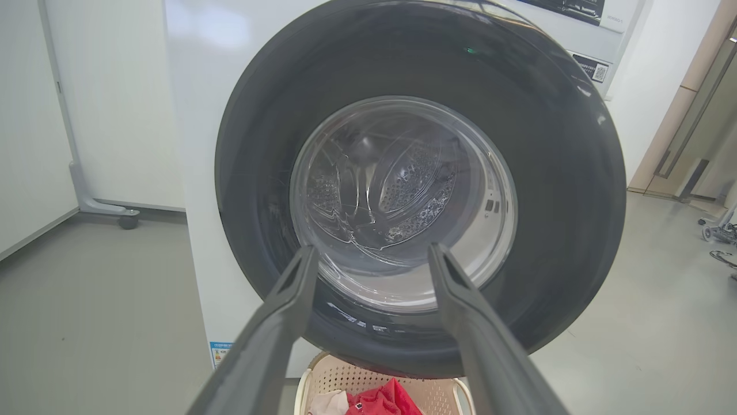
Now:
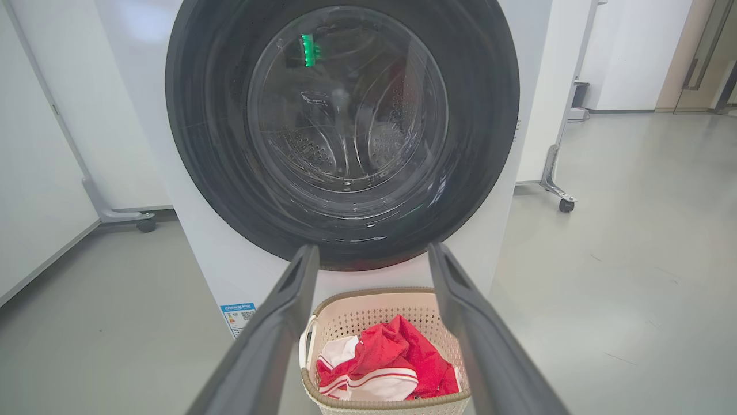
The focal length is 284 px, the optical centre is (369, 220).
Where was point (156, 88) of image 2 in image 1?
[204, 127]
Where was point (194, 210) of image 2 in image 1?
[208, 244]
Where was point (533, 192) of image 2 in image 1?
hidden
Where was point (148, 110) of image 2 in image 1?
[190, 146]
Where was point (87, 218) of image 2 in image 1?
[67, 206]
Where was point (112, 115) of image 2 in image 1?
[119, 105]
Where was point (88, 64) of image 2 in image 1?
[107, 50]
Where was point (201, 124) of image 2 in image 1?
[243, 171]
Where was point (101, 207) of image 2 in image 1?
[82, 194]
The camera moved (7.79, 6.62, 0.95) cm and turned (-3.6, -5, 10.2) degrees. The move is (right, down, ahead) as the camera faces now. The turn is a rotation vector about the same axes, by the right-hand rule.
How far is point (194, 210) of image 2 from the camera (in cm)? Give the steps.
Match in image 1: (208, 244)
Lens distortion: small
Corrected for the turn = (208, 244) rotated by (3.6, 5, -10.2) degrees = (245, 250)
Disparity in x = 245 - 194 = 51 px
Pixels from centre = 245 - 369 = -124 px
Depth = (focal length × move right - pixels from centre × move ahead) / disparity = (284 × 7.79 - (-124) × 0.95) / 51 = (2212.36 - (-117.8)) / 51 = 2330.16 / 51 = 45.7 cm
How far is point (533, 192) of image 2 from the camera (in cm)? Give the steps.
Match in image 1: hidden, so can't triangulate
Depth ≈ 126.0 cm
